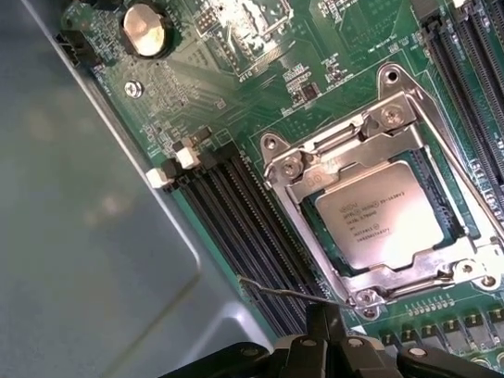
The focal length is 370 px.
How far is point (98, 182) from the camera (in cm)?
15.6
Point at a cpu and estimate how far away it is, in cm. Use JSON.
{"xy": [384, 222], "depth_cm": 14.9}
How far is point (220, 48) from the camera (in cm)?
14.9
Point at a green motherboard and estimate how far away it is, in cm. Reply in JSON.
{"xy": [232, 59], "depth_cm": 14.9}
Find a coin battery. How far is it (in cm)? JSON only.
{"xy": [145, 30], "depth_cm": 14.9}
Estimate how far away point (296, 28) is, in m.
0.137
